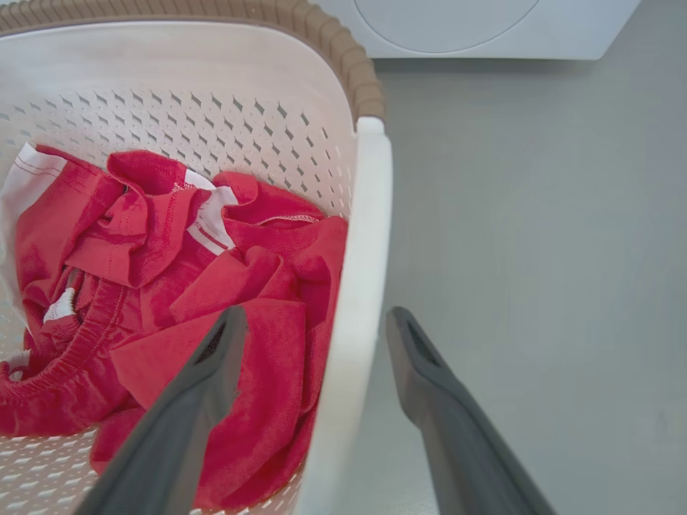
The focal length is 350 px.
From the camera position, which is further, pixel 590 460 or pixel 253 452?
pixel 590 460

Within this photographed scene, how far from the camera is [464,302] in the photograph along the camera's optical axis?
252mm

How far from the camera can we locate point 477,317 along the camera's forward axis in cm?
25.0

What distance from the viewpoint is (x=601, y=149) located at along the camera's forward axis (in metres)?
0.27

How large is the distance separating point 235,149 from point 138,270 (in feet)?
0.32

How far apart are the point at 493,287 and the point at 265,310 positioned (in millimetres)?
168

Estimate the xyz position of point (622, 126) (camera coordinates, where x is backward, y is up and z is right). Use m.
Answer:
(-0.273, 0.094, 0.200)

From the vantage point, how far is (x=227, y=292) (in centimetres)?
18.8

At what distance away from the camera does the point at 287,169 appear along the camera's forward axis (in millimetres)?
215

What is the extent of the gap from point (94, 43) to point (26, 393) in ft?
0.65

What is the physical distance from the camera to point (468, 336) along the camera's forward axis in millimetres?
247

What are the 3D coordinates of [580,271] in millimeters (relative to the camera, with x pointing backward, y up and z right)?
(-253, -10, 161)

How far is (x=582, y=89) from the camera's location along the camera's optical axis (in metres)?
0.28

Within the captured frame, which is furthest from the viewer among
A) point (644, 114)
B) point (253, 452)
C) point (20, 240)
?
point (644, 114)

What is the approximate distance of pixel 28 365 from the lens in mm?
188

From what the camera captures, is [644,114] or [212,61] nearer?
[212,61]

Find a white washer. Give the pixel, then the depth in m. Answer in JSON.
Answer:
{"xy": [460, 21], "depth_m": 0.261}

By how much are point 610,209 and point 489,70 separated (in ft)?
0.44
